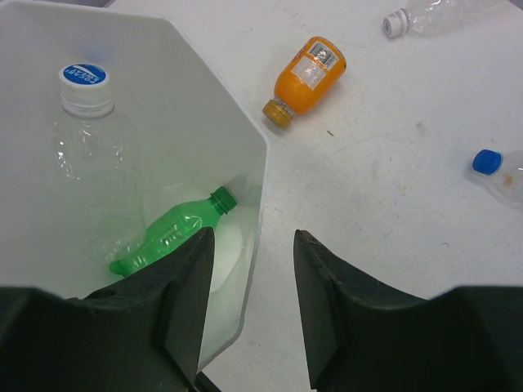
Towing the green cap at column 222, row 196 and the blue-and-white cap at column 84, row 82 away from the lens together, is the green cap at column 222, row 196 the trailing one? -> no
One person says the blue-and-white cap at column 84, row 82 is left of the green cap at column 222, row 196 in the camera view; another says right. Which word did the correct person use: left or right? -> left
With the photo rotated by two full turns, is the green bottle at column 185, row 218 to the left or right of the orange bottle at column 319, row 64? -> left
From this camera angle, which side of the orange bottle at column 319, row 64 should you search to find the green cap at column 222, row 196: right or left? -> left
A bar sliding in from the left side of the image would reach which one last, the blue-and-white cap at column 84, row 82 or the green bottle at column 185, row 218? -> the green bottle
